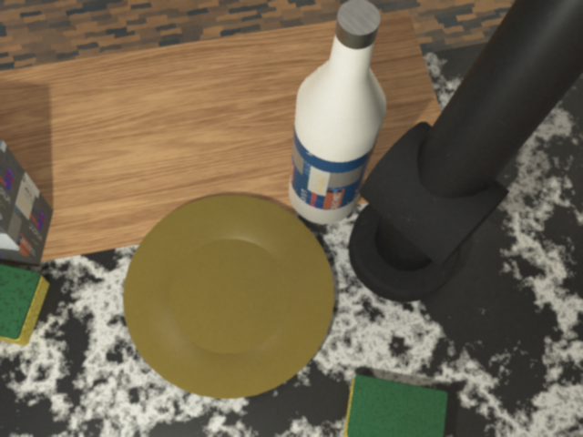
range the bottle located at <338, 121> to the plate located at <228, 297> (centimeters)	24
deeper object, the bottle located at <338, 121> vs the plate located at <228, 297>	plate
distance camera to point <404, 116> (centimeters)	81
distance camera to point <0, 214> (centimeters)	62
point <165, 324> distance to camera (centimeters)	71
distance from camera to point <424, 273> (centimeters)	71
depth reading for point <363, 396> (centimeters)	67
